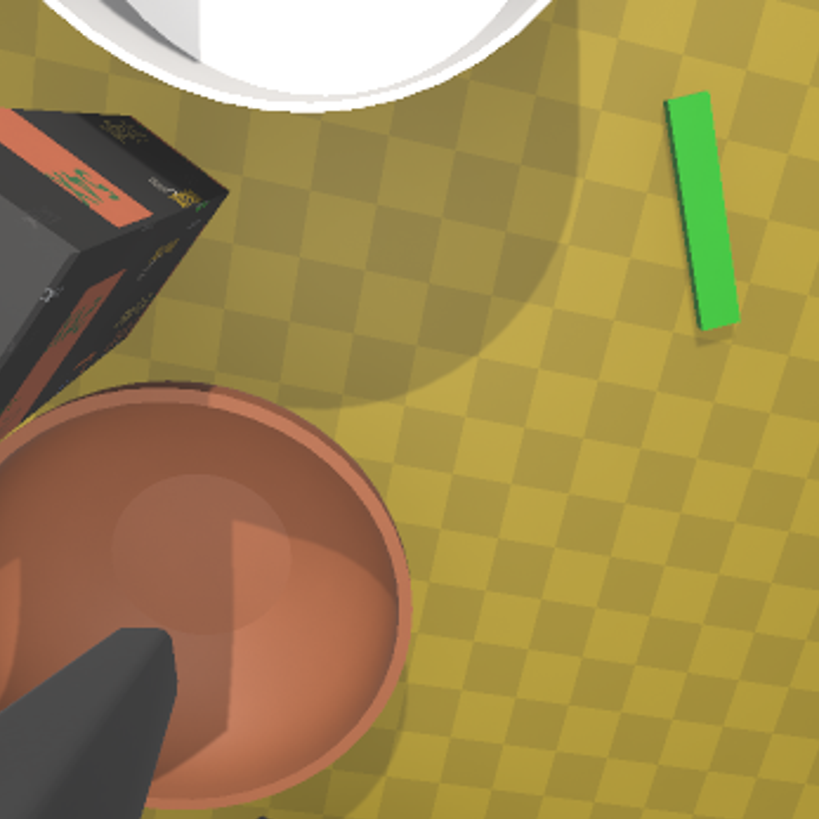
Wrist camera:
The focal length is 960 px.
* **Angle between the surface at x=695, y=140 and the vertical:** 90 degrees
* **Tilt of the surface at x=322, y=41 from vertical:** 90 degrees
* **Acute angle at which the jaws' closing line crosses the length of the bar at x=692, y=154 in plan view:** 76 degrees
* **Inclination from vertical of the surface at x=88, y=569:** 66 degrees
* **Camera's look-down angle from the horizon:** 74 degrees
